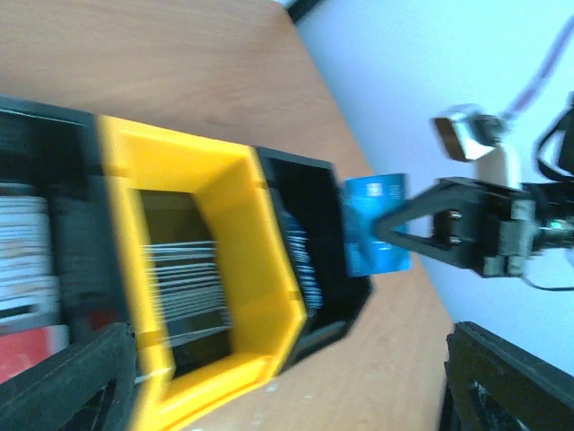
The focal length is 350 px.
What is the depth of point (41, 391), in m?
0.063
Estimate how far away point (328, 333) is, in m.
0.332
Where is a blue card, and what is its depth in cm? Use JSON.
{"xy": [371, 197], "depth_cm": 29.4}
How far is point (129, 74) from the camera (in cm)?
31.9
